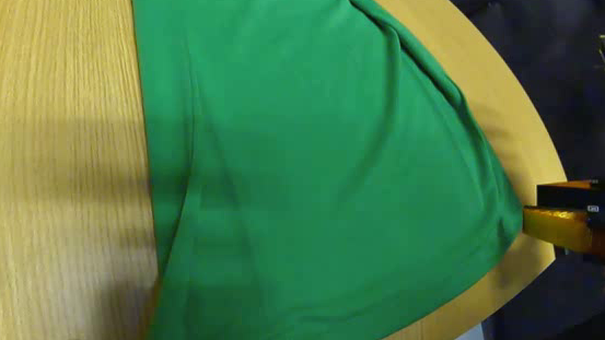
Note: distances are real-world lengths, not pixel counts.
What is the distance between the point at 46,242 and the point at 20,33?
165mm

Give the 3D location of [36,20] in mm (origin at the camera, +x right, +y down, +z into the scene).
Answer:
(-164, -129, 170)

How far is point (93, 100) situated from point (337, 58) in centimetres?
18.7

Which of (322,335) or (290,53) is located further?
(290,53)

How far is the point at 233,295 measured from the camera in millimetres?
149

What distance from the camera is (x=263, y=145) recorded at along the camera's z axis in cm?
19.4

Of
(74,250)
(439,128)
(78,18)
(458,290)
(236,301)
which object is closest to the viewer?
(74,250)

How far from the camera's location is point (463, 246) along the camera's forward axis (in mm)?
245

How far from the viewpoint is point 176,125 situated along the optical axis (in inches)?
6.90

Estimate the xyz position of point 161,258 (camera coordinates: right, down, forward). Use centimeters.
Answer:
(-6.2, 4.5, 14.2)

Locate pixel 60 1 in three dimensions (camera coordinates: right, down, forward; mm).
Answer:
(-157, -153, 187)

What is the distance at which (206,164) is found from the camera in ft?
0.563

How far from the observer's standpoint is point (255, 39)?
0.240 meters

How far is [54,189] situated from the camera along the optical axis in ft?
0.429

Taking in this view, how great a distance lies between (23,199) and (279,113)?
153mm

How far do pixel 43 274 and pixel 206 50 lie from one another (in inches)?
7.09

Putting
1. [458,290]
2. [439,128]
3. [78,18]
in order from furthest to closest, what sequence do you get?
[439,128], [458,290], [78,18]

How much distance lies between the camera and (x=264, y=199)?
178 mm

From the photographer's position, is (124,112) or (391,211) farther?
(391,211)

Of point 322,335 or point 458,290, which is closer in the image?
point 322,335

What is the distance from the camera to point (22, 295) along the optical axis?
10.3 cm

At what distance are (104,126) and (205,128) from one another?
0.054m

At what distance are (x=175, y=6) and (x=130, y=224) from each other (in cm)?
19.2
